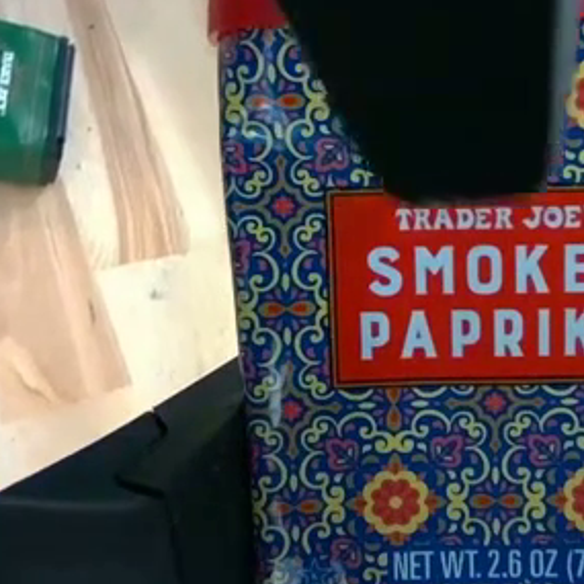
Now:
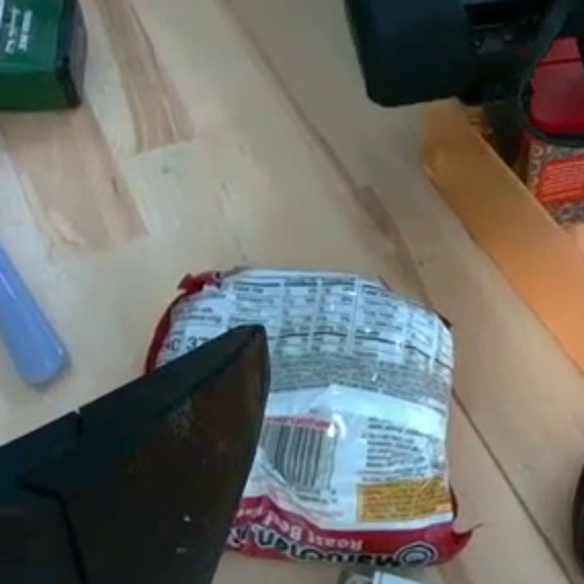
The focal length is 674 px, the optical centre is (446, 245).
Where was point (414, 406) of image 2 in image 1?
out of view
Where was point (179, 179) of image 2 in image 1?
[171, 310]
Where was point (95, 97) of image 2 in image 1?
[70, 175]
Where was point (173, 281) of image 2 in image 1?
hidden
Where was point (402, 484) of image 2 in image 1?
out of view
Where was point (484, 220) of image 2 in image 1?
hidden
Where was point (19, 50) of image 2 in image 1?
out of view
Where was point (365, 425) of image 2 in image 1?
out of view
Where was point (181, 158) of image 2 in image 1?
[174, 280]
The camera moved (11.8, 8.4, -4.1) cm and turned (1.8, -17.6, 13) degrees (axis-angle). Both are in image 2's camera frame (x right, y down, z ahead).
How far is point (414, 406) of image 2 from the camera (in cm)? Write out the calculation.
Match in image 1: out of view, so can't triangulate
Depth ≈ 25.2 cm
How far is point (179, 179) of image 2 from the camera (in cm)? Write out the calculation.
Match in image 1: (171, 310)
Lens distortion: small
Corrected for the turn = (171, 310) rotated by (-1.8, 17.6, -13) degrees = (412, 360)
Disparity in x = 412 - 179 = 233 px
Pixels from centre = 412 - 446 = -34 px
Depth = (focal length × move right - pixels from centre × move ahead) / disparity = (674 × 11.8 - (-34) × (-4.1)) / 233 = (7953.2 - 139.4) / 233 = 7813.8 / 233 = 33.5 cm
